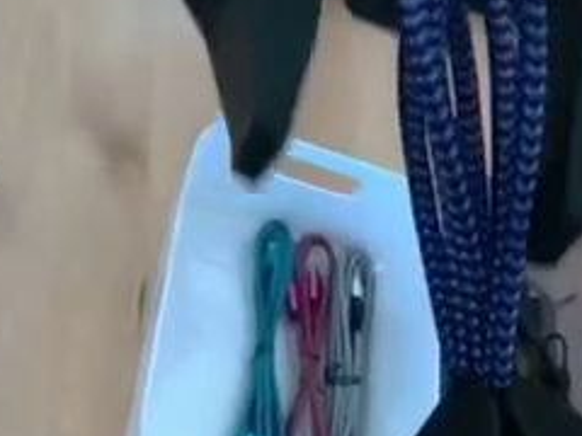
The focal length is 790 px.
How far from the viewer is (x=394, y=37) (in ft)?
2.00

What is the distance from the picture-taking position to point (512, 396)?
0.09 metres

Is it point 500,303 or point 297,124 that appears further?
point 297,124

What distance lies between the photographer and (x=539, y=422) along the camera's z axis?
84 millimetres

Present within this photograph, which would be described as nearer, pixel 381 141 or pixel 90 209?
pixel 90 209

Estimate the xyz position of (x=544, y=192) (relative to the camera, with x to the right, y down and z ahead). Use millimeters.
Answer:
(33, -3, 101)

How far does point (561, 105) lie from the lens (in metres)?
0.11

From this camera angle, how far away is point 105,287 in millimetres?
432

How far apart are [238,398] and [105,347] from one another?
72 mm

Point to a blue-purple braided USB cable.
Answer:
[466,136]

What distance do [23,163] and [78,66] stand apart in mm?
74

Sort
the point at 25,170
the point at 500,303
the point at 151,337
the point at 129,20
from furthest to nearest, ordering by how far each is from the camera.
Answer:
1. the point at 129,20
2. the point at 25,170
3. the point at 151,337
4. the point at 500,303

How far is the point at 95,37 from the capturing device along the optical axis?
1.656 ft

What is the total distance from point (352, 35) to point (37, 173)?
25.5 cm

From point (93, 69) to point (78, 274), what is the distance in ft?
0.43

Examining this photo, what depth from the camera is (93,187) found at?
1.497 ft

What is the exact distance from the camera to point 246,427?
0.41 meters

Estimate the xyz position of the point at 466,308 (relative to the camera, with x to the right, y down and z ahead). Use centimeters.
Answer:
(2.3, 1.2, 10.0)
